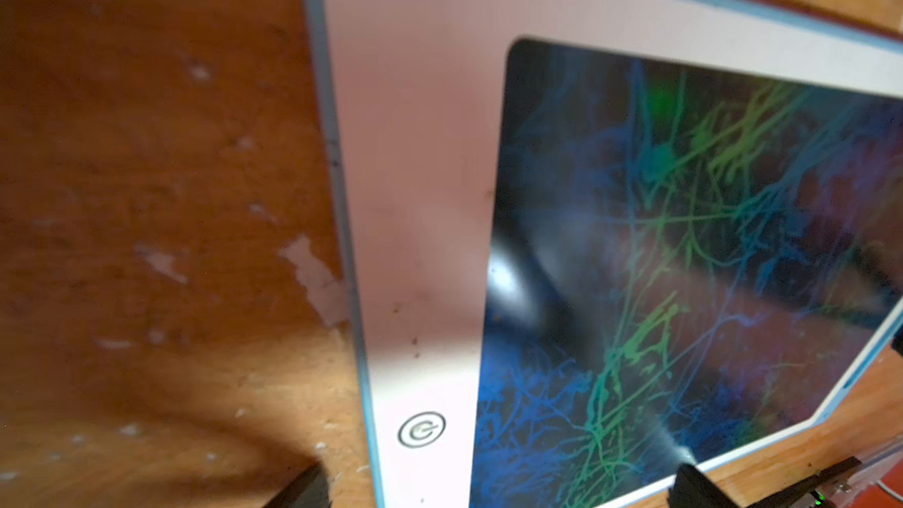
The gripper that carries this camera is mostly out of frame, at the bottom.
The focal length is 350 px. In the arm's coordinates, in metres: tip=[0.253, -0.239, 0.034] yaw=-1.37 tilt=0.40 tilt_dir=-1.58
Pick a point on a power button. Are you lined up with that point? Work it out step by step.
Power button: pixel (421, 430)
Going straight down, the gripper lands at: (478, 441)
Error right in the picture ≈ -0.016 m
Error up in the picture ≈ 0.012 m
Picture right, in the arm's axes = (cos(yaw), sin(yaw)) = (cos(-1.37), sin(-1.37)) = (0.199, -0.980)
Picture up, in the arm's axes = (-sin(yaw), cos(yaw)) = (0.980, 0.199)
Move = error right × picture right + error up × picture up = -0.016 × (0.199, -0.980) + 0.012 × (0.980, 0.199) = (0.009, 0.018) m
Target = tip + move = (0.253, -0.239) + (0.009, 0.018) = (0.262, -0.221) m
Distance to move = √(0.009² + 0.018²) = 0.02012 m
Lined up (within 0.02 m)? 0.02012 ≥ 0.02, so no
